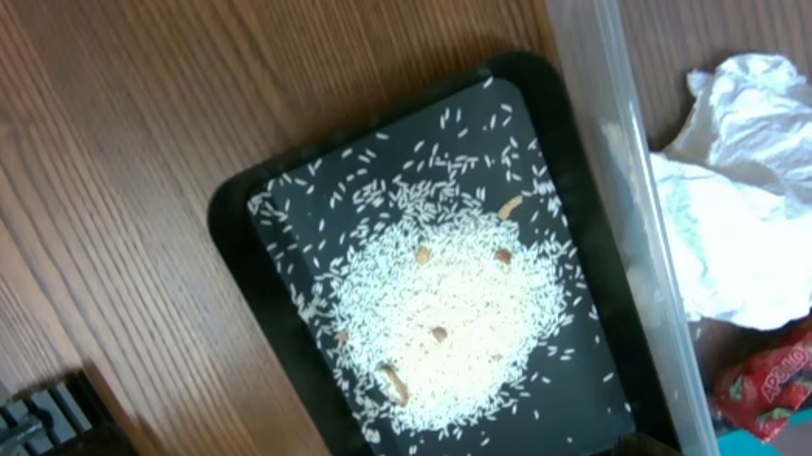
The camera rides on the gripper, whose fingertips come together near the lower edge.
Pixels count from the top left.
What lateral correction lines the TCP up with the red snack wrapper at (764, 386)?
Estimate: 21.4 cm right.
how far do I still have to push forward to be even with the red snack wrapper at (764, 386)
Approx. 14.6 cm.
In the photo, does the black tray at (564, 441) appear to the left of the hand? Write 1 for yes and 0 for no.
0
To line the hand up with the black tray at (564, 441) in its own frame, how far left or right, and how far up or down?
Go 12.8 cm right and 17.4 cm down.
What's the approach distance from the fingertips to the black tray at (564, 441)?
Around 18.0 cm forward.
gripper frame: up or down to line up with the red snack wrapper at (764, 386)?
It's down in the gripper's frame.
